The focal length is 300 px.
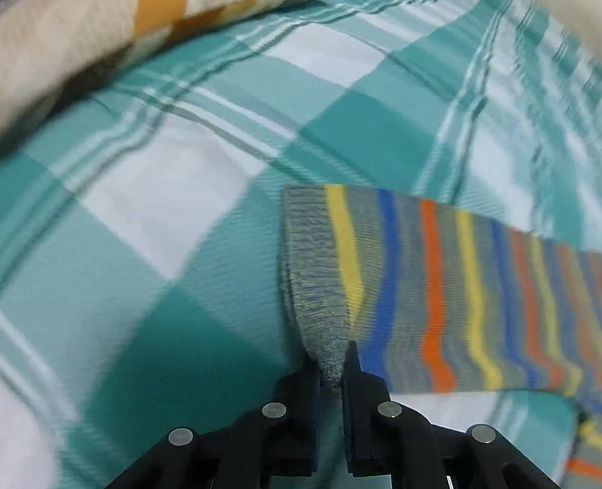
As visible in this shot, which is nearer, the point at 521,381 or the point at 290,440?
the point at 290,440

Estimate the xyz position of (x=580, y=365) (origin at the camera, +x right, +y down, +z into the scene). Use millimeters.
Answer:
(211, 87, 143)

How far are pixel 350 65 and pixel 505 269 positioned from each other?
199 mm

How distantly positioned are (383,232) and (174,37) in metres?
0.214

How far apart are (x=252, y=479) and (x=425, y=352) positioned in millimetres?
106

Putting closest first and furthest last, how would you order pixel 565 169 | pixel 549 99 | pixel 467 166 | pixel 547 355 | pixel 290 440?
pixel 290 440 → pixel 547 355 → pixel 467 166 → pixel 565 169 → pixel 549 99

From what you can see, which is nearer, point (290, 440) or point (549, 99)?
point (290, 440)

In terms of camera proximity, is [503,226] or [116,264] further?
[503,226]

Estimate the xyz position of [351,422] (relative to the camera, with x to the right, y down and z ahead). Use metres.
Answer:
(0.013, 0.047, 0.071)

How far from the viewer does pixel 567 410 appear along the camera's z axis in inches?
5.33

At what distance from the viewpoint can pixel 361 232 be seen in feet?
0.490

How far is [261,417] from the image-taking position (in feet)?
0.231

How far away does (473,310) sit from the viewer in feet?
0.472

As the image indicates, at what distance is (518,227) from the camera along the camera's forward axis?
0.188 m

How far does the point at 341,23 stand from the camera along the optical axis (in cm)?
26.8

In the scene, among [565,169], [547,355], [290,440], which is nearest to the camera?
[290,440]

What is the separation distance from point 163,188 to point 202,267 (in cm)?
4.9

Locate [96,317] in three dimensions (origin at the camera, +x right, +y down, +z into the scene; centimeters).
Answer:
(-9.2, 3.0, 11.1)

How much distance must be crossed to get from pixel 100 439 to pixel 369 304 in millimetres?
137

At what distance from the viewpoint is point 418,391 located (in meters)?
0.121

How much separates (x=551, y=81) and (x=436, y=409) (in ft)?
3.095

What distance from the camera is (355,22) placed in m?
0.278

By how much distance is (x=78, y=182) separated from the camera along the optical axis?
0.136 meters
